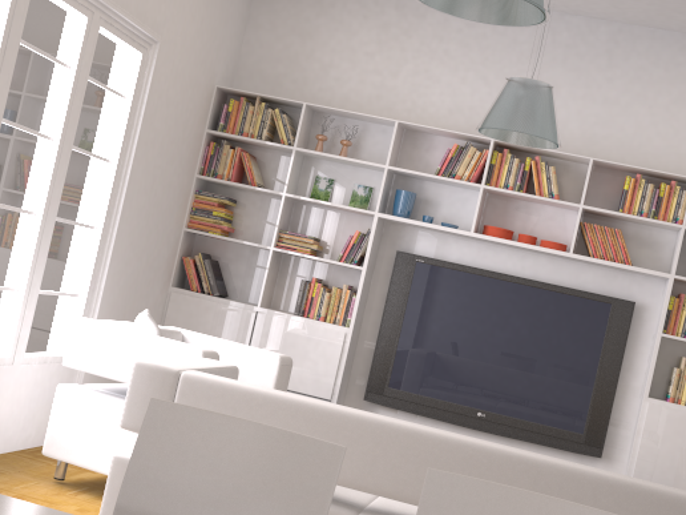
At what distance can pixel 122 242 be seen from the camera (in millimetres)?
7350

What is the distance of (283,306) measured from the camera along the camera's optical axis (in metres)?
8.45

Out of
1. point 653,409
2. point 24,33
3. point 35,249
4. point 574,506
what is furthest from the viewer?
point 653,409

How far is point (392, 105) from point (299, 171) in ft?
2.69

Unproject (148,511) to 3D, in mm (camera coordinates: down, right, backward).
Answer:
(571, -438, -2646)

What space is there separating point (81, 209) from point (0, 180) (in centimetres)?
99

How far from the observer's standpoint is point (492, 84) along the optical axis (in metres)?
8.36

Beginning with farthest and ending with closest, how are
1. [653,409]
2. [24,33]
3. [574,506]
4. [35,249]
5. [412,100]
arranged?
[412,100] → [653,409] → [35,249] → [24,33] → [574,506]

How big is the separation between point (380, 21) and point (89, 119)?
8.94 ft

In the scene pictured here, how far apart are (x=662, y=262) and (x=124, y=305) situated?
3598mm

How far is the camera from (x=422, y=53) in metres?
8.47

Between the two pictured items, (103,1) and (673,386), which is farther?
(673,386)

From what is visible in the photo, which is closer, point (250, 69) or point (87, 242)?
point (87, 242)

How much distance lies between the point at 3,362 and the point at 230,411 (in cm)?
236

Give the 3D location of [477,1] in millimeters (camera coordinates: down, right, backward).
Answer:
(-862, 456, -3984)

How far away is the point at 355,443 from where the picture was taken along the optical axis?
13.6ft

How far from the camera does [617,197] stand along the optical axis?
8.05 meters

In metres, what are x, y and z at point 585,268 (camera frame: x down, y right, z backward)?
(0.07, 1.66, -8.06)

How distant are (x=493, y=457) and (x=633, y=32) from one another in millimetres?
4954

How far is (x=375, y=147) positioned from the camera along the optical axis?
841 centimetres

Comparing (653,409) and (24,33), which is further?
(653,409)

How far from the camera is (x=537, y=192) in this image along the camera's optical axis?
7.93m

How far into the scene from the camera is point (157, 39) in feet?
23.3
